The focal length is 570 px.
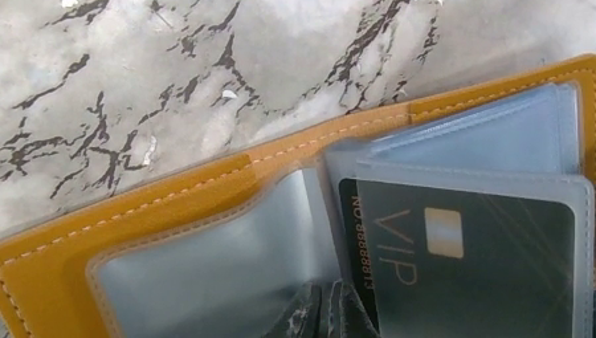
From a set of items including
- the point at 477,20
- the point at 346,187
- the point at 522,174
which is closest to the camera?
the point at 522,174

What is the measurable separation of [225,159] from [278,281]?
0.032 m

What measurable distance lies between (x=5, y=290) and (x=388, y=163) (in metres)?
0.082

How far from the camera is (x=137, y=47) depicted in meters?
0.121

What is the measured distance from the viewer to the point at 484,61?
162 millimetres

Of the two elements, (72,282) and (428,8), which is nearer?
(72,282)

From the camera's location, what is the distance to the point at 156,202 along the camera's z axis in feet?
0.417

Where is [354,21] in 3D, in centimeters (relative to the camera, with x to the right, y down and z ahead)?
(1.4, -3.5, 14.1)

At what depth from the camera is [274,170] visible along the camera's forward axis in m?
0.137

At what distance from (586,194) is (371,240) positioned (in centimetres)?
5.1

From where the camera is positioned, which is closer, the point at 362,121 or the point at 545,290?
the point at 545,290

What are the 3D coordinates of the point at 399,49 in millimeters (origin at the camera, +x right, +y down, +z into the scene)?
(26, -30, 149)

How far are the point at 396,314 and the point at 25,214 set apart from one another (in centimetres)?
8.4

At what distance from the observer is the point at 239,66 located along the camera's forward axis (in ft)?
0.430

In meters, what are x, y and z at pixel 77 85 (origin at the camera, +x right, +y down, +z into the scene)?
(-0.042, -0.016, 0.117)

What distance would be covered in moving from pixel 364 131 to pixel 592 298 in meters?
0.067

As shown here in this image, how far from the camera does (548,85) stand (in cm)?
14.9

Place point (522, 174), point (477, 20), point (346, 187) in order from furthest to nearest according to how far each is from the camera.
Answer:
point (477, 20) > point (346, 187) > point (522, 174)

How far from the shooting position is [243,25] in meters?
0.130

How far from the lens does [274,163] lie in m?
0.137

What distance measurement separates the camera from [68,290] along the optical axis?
121mm

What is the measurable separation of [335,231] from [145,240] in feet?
0.148

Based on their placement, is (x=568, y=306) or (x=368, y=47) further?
(x=368, y=47)
